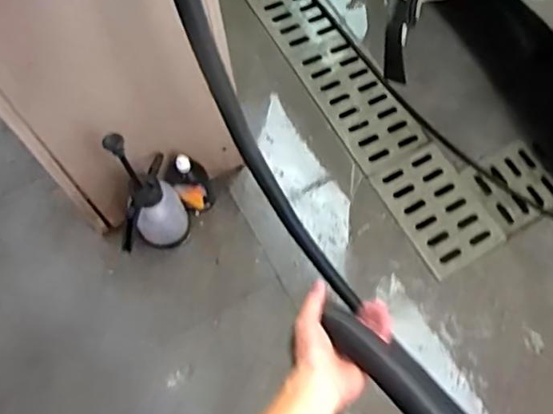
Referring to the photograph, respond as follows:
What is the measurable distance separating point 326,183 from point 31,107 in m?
0.776

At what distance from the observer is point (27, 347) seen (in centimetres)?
155.4

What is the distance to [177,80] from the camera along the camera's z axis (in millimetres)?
1312

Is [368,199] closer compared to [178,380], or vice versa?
[178,380]

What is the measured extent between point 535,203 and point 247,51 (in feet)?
3.137

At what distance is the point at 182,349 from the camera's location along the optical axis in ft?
4.970

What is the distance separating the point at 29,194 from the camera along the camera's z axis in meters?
1.564

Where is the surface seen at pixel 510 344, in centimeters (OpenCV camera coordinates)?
(62.9, 36.6, 148.7)

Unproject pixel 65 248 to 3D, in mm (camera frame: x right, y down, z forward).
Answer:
(-528, 102, 1577)

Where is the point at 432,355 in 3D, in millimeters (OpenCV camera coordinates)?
(413, 384, 1477)

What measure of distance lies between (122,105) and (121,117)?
3.0 cm

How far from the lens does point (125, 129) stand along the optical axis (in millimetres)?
1326

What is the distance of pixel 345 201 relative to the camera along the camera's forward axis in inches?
62.80

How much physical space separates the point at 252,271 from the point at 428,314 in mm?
483

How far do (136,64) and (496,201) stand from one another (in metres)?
1.042

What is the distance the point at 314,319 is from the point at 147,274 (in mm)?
1009

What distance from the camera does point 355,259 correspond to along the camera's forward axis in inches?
66.05

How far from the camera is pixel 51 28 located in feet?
3.518

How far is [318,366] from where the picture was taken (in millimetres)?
584
